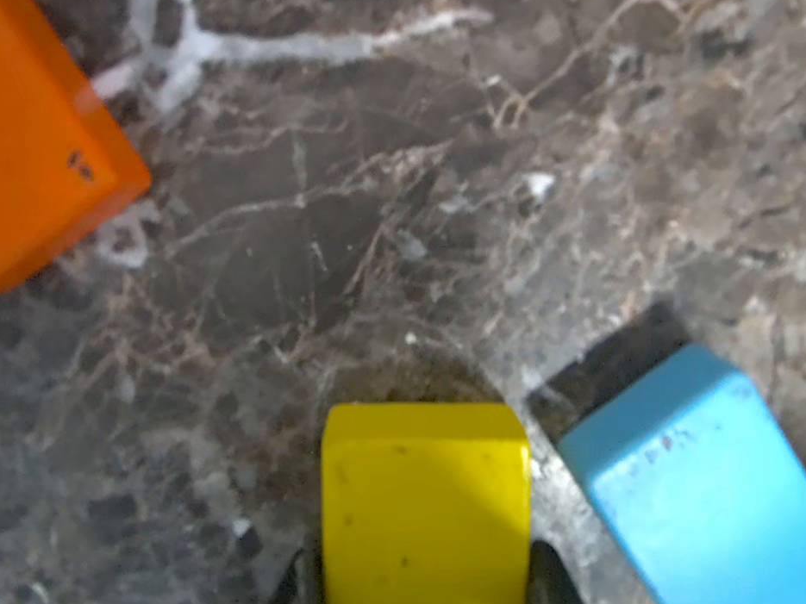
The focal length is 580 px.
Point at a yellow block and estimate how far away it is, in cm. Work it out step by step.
Pixel: (421, 467)
Opposite edges: (326, 589), (524, 589)
Span in the image = 524 - 326 = 198 px
True span ≈ 2.8 cm
Depth = focal length · true span / span in the image = 580 · 2.8 / 198 = 8.2 cm
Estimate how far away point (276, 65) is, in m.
0.090
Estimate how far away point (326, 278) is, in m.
0.094
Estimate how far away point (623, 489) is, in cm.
8.4
